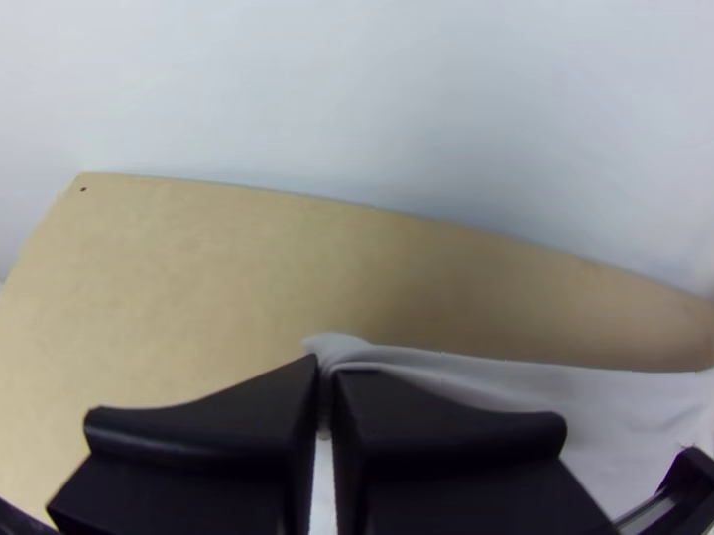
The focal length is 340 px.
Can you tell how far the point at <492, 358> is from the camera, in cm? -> Roughly 23.8 cm.
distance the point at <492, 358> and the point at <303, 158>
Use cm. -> Roughly 22.7 cm.
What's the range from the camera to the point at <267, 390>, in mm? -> I'd estimate 65 mm.
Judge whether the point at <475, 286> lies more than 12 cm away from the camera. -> Yep.
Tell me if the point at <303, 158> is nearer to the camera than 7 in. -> Nope.
